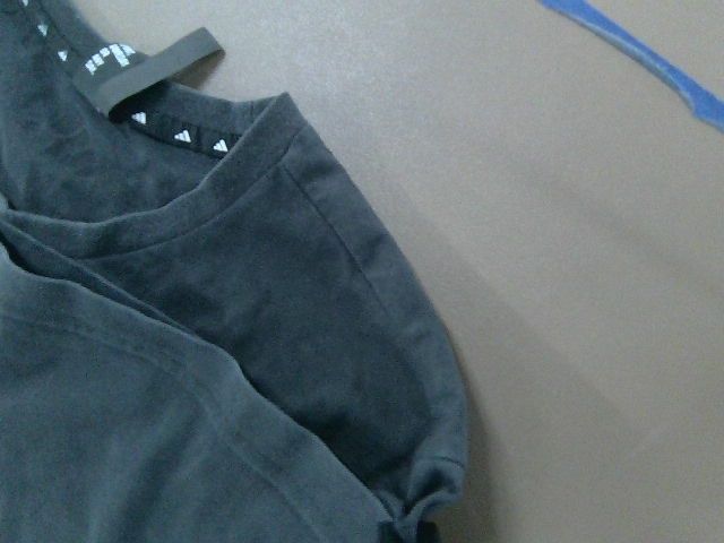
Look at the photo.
How far does the camera sit from the surface at column 617, row 88?
[a] 7.2 inches [b] 32.8 inches [c] 69.8 inches [d] 15.4 inches
a
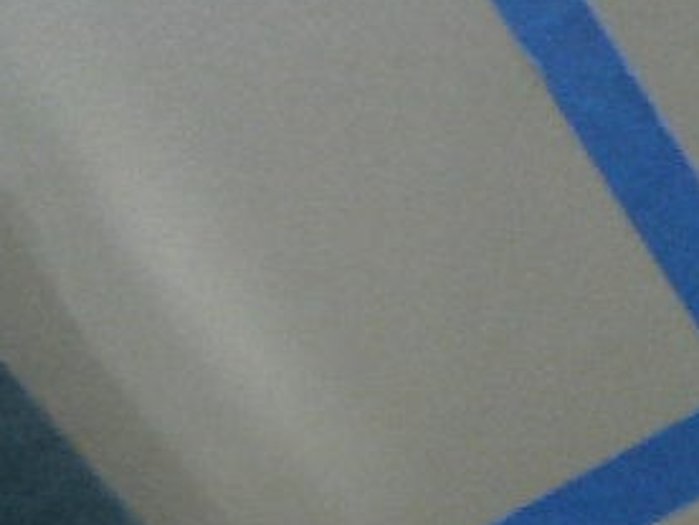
How far does the camera sit from the surface at column 84, row 295?
[a] 1.4 inches [b] 13.1 inches [c] 6.3 inches [d] 3.0 inches
c
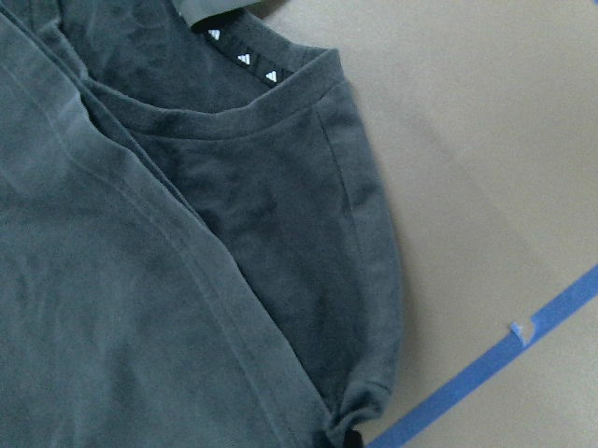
How far does the camera sit from the surface at column 53, row 33?
[a] 9.7 inches [b] 21.3 inches [c] 46.5 inches
a
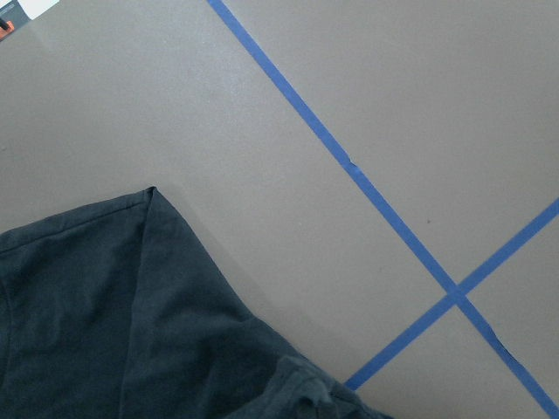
How far does the camera sit from the surface at column 120, row 393?
[a] 22.4 inches [b] 12.0 inches
b
